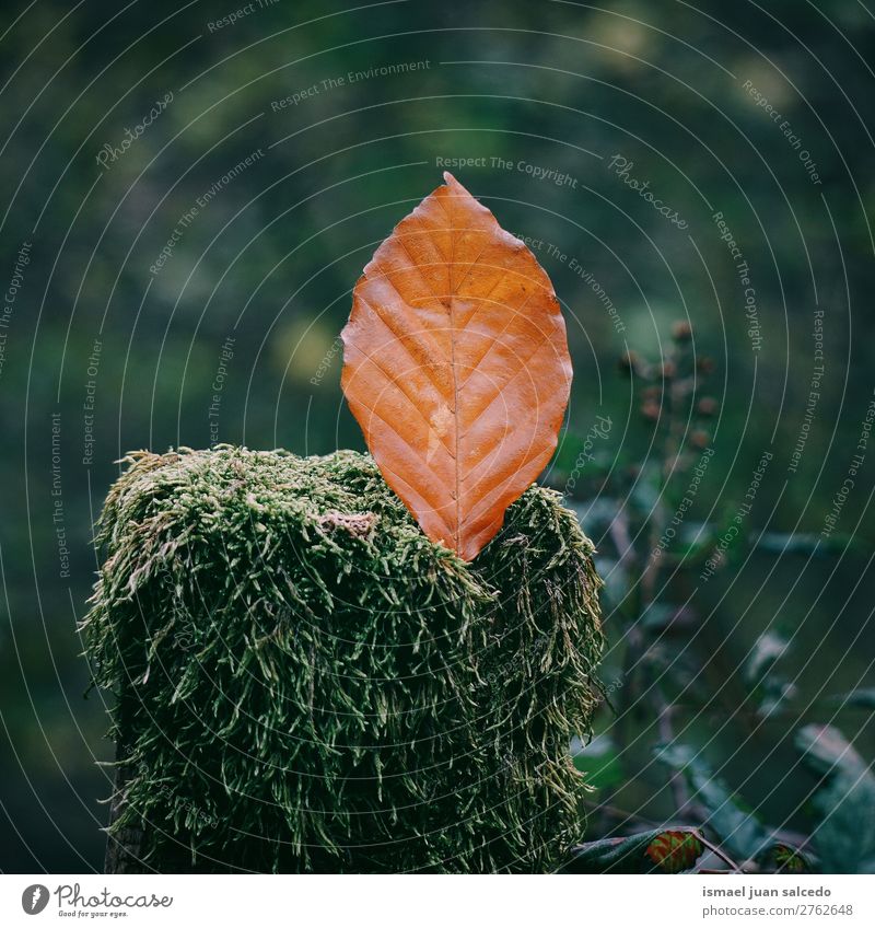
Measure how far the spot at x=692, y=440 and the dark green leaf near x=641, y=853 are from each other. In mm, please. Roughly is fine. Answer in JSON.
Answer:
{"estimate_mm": 162}
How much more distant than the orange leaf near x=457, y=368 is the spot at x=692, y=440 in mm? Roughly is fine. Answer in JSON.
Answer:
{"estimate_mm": 143}
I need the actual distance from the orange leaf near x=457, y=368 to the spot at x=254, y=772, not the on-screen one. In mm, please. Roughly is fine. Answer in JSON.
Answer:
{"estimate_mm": 96}
